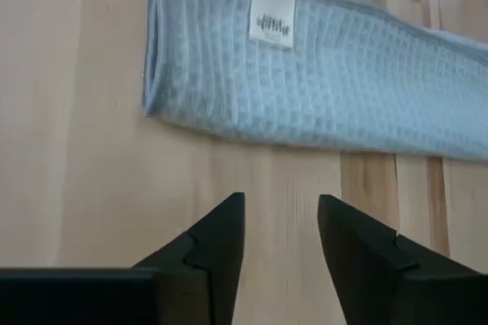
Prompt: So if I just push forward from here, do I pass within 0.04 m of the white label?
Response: No

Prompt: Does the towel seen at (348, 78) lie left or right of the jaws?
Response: Right, as far as I can tell.

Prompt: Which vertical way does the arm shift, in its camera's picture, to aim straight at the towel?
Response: In the picture, up.

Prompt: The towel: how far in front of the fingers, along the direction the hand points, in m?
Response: Approximately 0.078 m.

